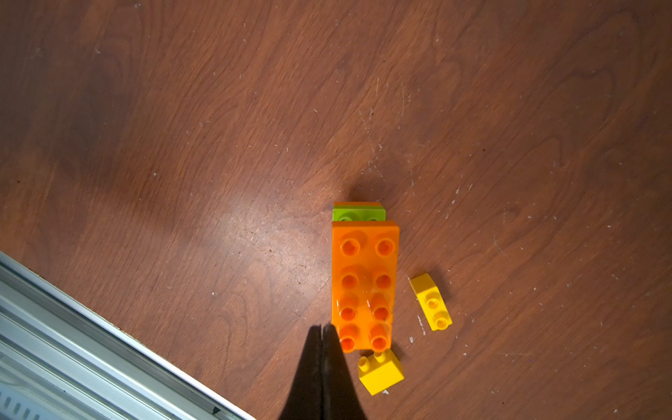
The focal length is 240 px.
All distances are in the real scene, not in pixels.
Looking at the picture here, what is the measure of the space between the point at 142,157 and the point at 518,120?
27.7 cm

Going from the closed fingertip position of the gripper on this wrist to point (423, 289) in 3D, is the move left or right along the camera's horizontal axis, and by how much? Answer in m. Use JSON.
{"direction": "right", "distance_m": 0.072}

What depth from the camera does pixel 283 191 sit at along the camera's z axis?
0.18 metres

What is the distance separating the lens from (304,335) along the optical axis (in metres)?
0.21

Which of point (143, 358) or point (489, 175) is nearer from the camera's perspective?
point (489, 175)

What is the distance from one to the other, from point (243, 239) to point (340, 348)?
0.14 metres

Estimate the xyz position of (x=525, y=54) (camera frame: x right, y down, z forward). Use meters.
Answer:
(0.132, -0.092, 0.154)

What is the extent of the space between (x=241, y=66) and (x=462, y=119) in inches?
6.23

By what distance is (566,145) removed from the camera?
0.16 metres

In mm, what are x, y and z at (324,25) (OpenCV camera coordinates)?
(0, -112, 158)

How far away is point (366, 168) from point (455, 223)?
0.257ft

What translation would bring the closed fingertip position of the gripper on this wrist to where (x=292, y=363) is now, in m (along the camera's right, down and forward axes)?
(-0.030, 0.083, 0.120)

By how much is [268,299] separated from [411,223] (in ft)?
0.43

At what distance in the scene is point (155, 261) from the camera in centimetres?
20.3

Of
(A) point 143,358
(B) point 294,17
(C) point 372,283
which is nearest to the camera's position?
(C) point 372,283

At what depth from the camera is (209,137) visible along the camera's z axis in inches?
7.02

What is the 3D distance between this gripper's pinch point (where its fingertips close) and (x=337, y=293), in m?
0.03

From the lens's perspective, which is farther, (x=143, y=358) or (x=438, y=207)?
(x=143, y=358)

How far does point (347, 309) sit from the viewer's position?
12.3 centimetres

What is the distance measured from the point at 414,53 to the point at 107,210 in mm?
263

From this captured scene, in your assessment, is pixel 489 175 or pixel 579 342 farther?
pixel 579 342

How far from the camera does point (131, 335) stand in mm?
220

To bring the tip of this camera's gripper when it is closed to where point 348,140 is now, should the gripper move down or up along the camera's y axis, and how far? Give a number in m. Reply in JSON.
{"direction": "up", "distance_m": 0.095}

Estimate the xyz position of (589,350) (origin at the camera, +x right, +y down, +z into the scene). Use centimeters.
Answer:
(21.9, 11.1, 19.4)

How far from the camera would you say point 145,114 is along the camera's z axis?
178mm

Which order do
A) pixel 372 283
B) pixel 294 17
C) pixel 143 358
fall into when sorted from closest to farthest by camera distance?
1. pixel 372 283
2. pixel 294 17
3. pixel 143 358

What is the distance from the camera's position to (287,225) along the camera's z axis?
0.19m
